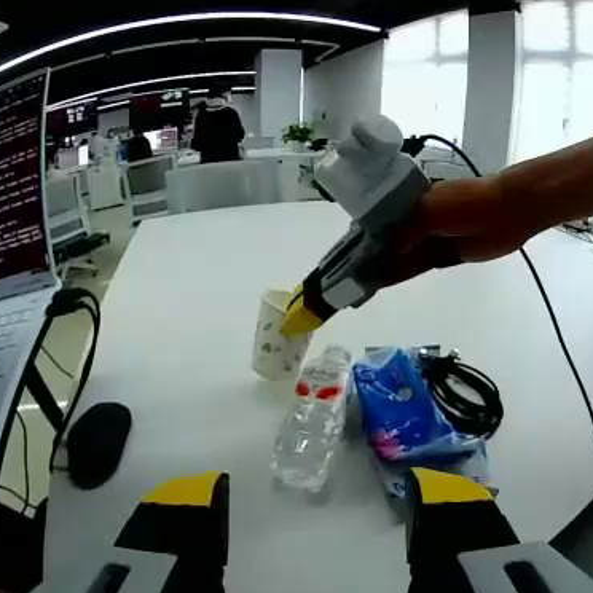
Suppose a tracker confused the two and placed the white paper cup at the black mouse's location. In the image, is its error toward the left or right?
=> Left
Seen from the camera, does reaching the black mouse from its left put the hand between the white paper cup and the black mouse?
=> No
